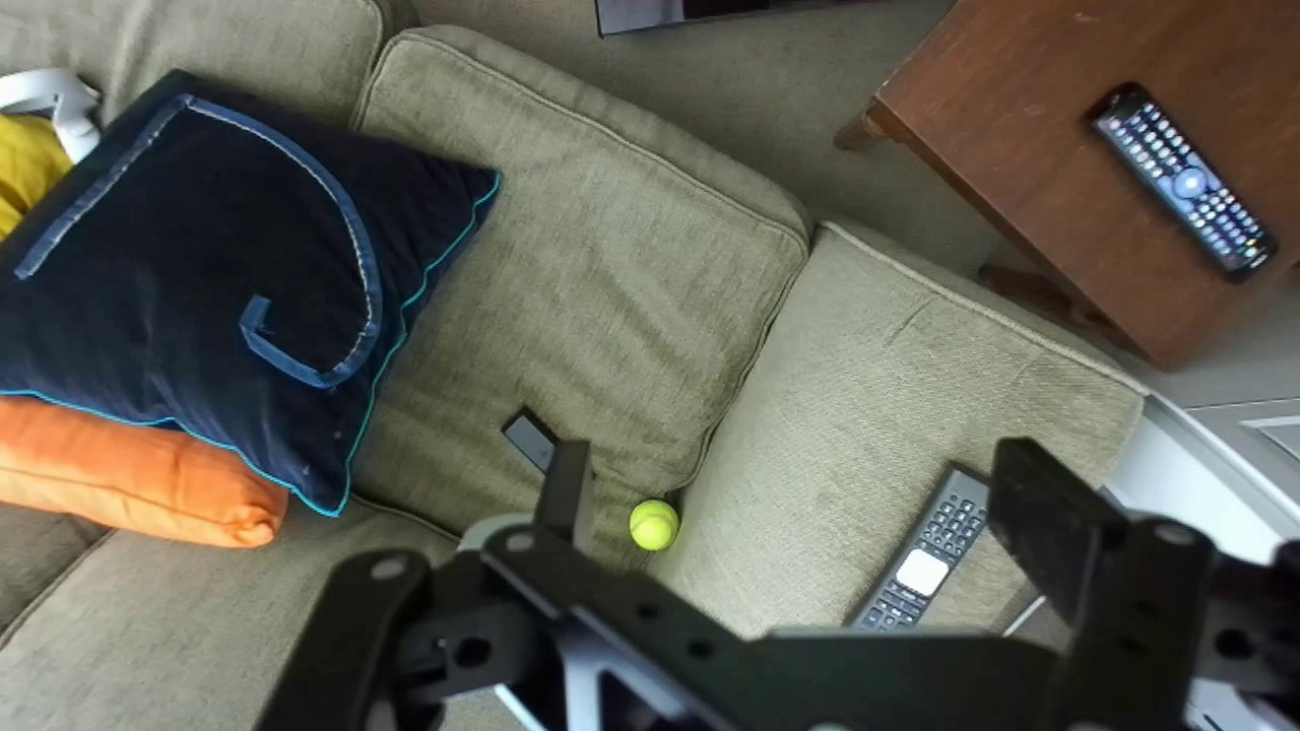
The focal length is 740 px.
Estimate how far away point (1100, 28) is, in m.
0.44
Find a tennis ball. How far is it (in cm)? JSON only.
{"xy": [653, 525], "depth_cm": 62.1}
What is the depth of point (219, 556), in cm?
60.9
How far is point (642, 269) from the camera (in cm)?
60.1
